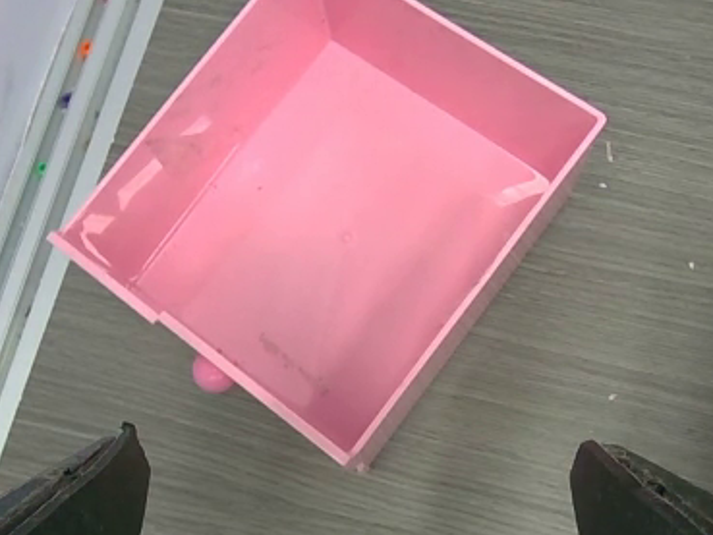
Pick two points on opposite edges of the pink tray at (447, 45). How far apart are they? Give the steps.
Actual size ≈ 18.3 cm
Opposite edges: (195, 370), (451, 24)
Size in pixels = √((451 - 195)² + (370 - 24)²) = 430 px
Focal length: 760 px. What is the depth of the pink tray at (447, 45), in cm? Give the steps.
Distance from the camera = focal length × actual size / size in pixels = 760 × 18.3 / 430 = 32.3 cm
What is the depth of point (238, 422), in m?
0.351
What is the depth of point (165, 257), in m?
0.364
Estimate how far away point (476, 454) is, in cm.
33.9
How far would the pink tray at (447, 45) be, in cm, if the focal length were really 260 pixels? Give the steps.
Distance from the camera = focal length × actual size / size in pixels = 260 × 18.3 / 430 = 11.1 cm
